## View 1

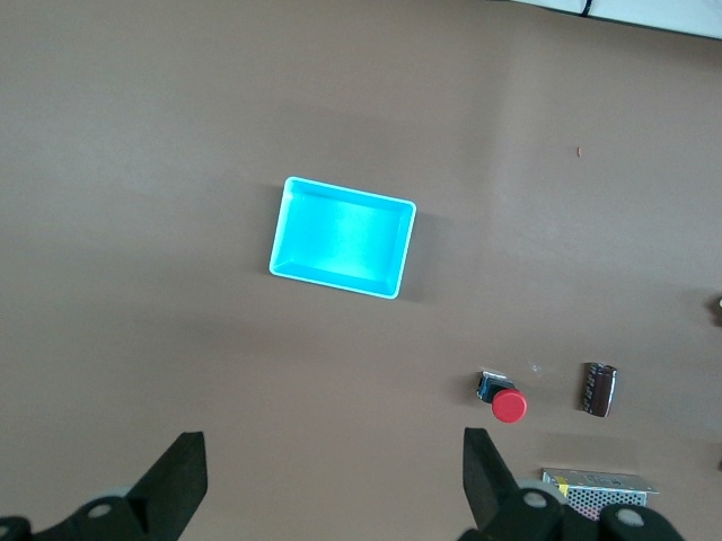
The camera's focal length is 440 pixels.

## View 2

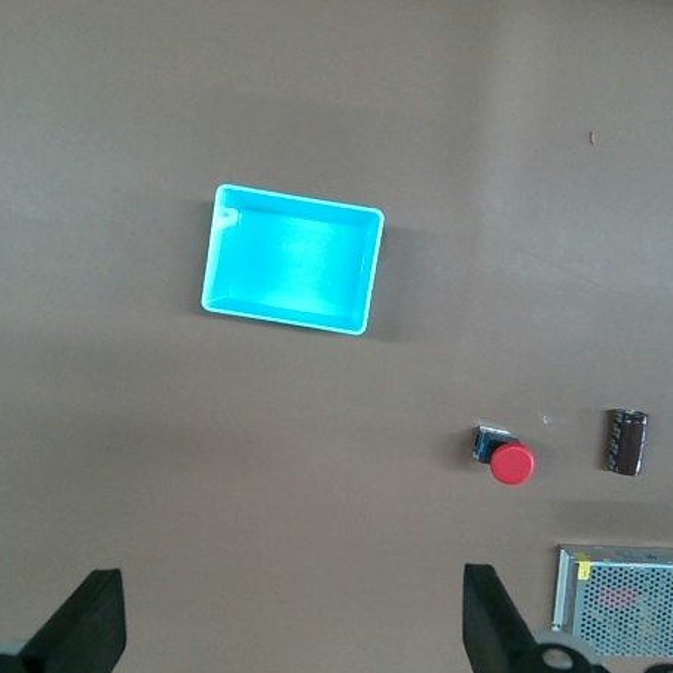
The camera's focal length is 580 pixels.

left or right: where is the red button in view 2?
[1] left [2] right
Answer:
[2]
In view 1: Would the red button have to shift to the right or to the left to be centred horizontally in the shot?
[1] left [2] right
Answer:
[1]
